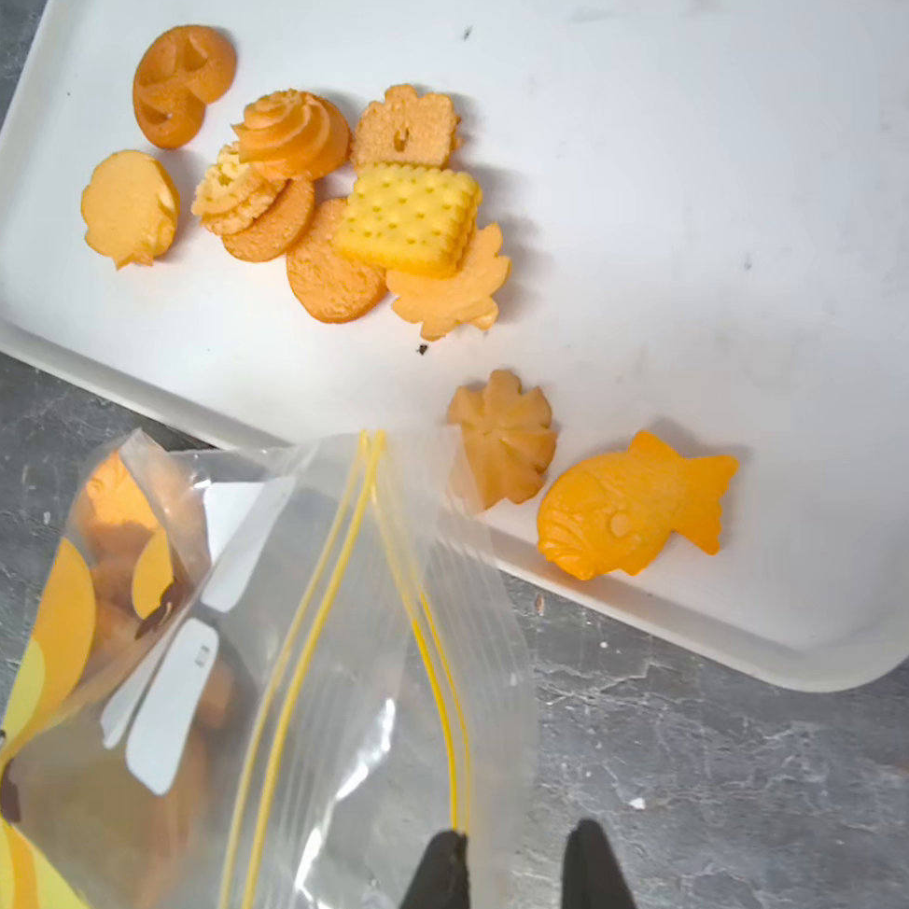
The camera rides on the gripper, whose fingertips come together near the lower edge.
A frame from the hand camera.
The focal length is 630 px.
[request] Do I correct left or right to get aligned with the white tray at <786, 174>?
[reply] Right, that's it.
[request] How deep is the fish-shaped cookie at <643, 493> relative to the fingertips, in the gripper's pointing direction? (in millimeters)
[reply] Approx. 114 mm.
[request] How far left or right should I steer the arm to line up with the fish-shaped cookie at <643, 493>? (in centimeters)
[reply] Just about 4 cm right.
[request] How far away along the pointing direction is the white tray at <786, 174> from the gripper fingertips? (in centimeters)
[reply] 17 cm from the fingertips.
